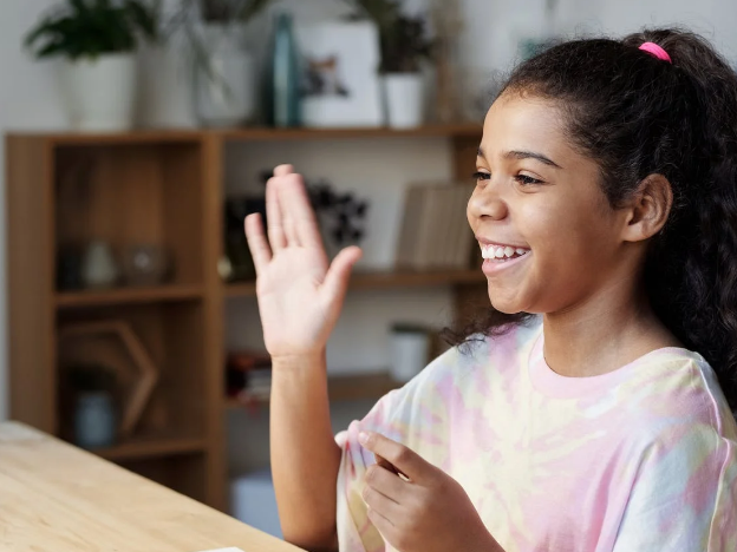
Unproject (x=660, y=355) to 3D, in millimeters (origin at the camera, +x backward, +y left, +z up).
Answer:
(-1220, -268, -73)

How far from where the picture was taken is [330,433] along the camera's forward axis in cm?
142

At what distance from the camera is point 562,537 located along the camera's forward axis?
1221 millimetres

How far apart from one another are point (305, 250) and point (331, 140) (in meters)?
2.30

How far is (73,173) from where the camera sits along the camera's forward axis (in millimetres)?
3258

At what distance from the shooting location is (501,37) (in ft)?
12.0

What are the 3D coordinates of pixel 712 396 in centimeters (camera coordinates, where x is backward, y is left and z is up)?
(-118, -30, -11)

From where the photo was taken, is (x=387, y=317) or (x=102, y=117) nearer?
(x=102, y=117)

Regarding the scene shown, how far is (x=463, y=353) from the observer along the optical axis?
143 cm

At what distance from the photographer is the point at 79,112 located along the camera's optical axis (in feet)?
10.4

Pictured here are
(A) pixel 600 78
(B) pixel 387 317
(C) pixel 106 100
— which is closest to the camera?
(A) pixel 600 78

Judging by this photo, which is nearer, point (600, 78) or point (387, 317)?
point (600, 78)

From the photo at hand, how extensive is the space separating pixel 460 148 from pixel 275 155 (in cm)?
54

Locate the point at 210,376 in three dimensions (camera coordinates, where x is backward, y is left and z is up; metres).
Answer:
(-3.22, 0.39, -0.25)

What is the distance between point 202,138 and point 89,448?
0.81m

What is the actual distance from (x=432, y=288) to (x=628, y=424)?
8.71ft

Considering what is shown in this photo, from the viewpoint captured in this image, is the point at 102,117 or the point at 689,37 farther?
the point at 102,117

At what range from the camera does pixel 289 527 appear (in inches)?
56.6

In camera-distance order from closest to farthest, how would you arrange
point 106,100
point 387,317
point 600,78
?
point 600,78
point 106,100
point 387,317

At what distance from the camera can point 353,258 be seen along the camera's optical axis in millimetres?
1300

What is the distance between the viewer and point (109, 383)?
10.9ft

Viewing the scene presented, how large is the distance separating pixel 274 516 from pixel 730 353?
5.83ft

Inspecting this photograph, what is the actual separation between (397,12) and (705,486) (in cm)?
253
